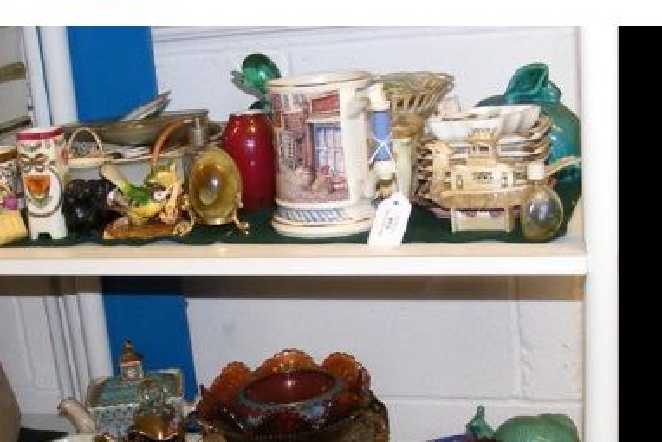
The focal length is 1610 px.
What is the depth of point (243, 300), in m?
2.17
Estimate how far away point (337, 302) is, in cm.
213.2
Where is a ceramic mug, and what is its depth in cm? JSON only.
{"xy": [323, 153], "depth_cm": 168.9}
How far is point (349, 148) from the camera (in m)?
1.69
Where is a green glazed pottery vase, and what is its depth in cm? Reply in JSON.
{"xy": [550, 104], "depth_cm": 179.4}
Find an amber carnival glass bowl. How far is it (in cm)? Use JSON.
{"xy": [292, 408], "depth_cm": 190.8}
